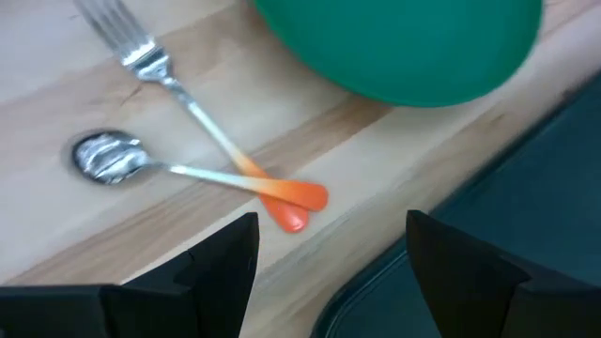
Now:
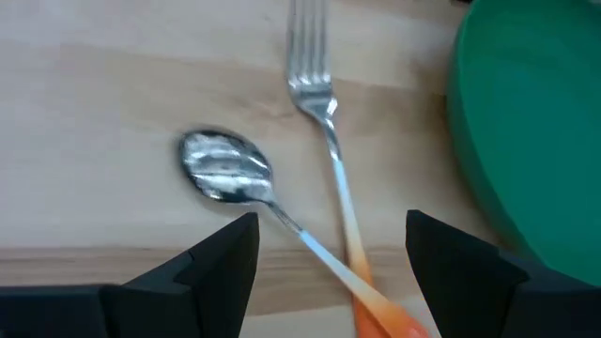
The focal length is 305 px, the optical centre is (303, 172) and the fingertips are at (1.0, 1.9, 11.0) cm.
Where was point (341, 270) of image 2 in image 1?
[233, 179]
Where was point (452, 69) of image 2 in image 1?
out of view
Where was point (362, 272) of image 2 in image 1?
[253, 172]
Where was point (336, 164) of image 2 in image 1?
[192, 107]
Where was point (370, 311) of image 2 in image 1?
[270, 194]
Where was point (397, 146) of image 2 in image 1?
[243, 61]
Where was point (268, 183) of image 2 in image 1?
[142, 152]
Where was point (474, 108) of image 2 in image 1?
out of view
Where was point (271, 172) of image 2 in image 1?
[142, 142]
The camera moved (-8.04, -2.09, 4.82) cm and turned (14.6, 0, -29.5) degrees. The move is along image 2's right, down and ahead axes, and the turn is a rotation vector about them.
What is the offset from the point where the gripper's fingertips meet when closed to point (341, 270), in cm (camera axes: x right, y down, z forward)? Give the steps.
In image 1: (233, 179)
Lens distortion: small
Without the rotation = (233, 179) rotated by (-14.6, 0, 29.5) degrees = (217, 218)
Shift in x = 217 - 341 = -124 px
Pixels from centre = 217 - 303 = -86 px
Depth = (focal length · move right - pixels from centre · move ahead) / shift = (305 · (-8.04) - (-86) · 4.82) / (-124) = (-2452.2 - (-414.52)) / (-124) = -2037.68 / (-124) = 16.4 cm
Right of the camera = (x - centre x) · depth / focal length = (341 - 303) · 16.4 / 305 = 2.0 cm
Down from the camera = (y - centre y) · depth / focal length = (270 - 172) · 16.4 / 305 = 5.3 cm
From the fingertips = (right, down, depth) - fingertips = (2.0, 5.3, 16.4) - (1.0, 1.9, 11.0) = (1.0, 3.4, 5.4) cm
Between the fingers? no
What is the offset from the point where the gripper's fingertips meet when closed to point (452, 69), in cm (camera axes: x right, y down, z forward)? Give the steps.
In image 1: out of view, so can't triangulate
Depth ≈ 19.6 cm
Right of the camera = (x - centre x) · depth / focal length = (452 - 303) · 19.6 / 305 = 9.6 cm
Down from the camera = (y - centre y) · depth / focal length = (69 - 172) · 19.6 / 305 = -6.6 cm
From the fingertips = (right, down, depth) - fingertips = (9.6, -6.6, 19.6) - (1.0, 1.9, 11.0) = (8.6, -8.5, 8.6) cm
Between the fingers? no
